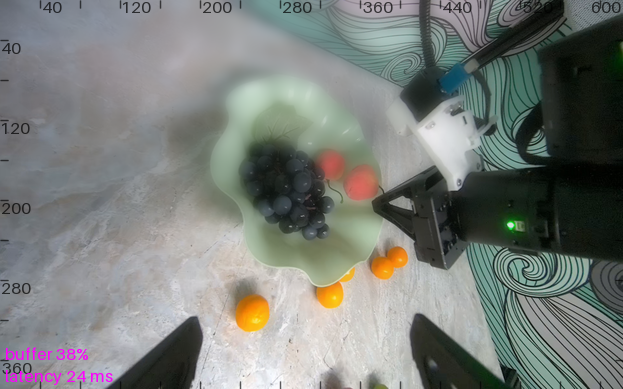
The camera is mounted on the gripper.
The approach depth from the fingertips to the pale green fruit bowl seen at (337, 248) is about 14.6 centimetres.
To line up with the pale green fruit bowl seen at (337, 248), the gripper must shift right.
